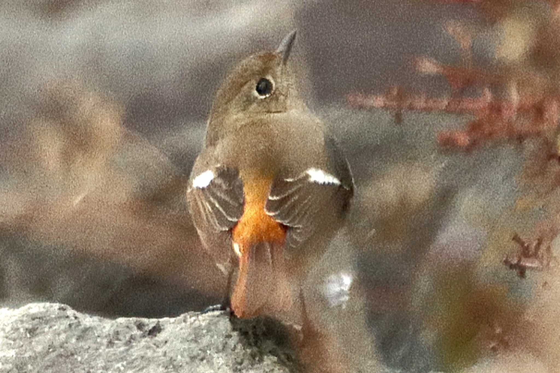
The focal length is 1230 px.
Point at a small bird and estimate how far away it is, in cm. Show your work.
Pixel: (267, 185)
Opposite edges: (267, 53), (267, 313)
Apparent size = 313 - 53 = 260 px
True size: about 11.5 cm
Distance = focal length * true size / apparent size = 1230 * 11.5 / 260 = 54.4 cm
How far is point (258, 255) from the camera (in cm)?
51.4
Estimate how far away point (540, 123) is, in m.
0.503
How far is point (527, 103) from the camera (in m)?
0.508
